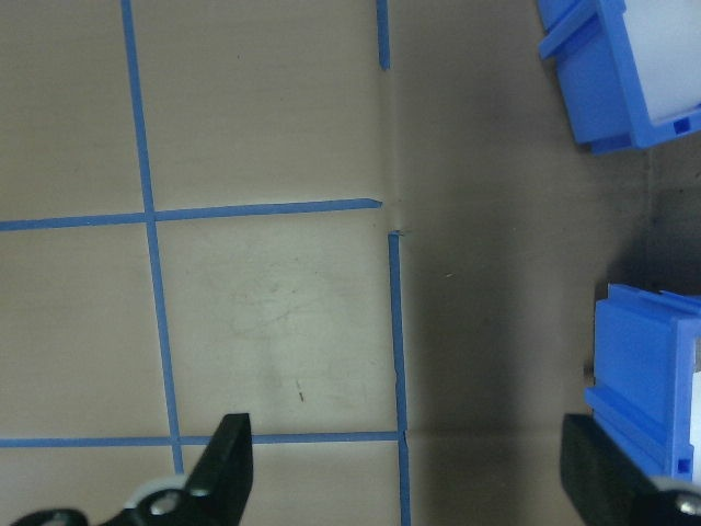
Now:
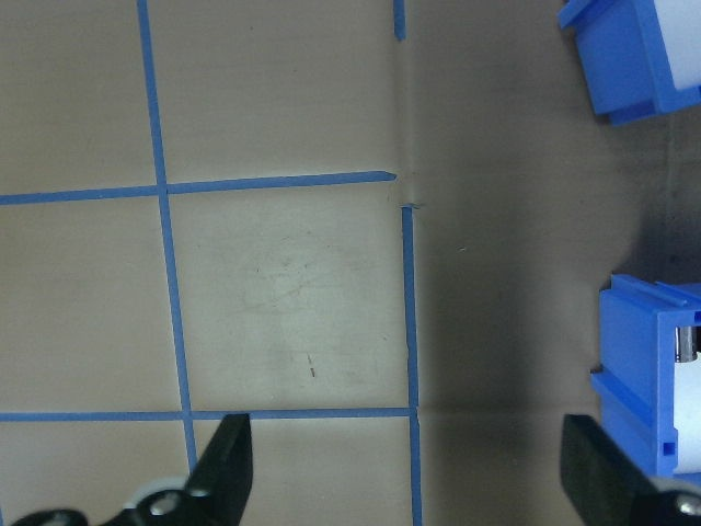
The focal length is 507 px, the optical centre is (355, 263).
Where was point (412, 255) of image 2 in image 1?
[399, 281]
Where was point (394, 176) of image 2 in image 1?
[380, 204]
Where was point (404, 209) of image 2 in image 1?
[391, 236]
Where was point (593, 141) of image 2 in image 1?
[575, 169]
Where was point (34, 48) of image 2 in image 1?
[22, 77]
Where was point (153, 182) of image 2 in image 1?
[141, 209]
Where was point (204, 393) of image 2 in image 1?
[192, 419]
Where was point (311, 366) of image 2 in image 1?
[300, 391]
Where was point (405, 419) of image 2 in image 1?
[394, 443]
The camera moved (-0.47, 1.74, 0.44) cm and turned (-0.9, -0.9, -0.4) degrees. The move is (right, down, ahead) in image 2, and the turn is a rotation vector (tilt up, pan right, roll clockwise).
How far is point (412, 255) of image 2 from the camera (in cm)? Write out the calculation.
In image 1: (399, 281)
Lens distortion: small
Corrected for the turn = (399, 281) rotated by (0.9, 0.9, 0.4) degrees = (407, 273)
Shift in y = 273 - 255 = 18 px
Pixels from centre = 273 - 263 = 10 px
Depth = (focal length * move down - pixels from centre * move ahead) / shift = (507 * 1.74 - 10 * 0.44) / 18 = (882.18 - 4.4) / 18 = 877.78 / 18 = 48.8 cm
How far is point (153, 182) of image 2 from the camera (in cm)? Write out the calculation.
In image 1: (141, 209)
Lens distortion: small
Corrected for the turn = (141, 209) rotated by (0.9, 0.9, 0.4) degrees = (150, 200)
Shift in y = 200 - 182 = 18 px
Pixels from centre = 200 - 263 = -63 px
Depth = (focal length * move down - pixels from centre * move ahead) / shift = (507 * 1.74 - (-63) * 0.44) / 18 = (882.18 - (-27.72)) / 18 = 909.9 / 18 = 50.5 cm
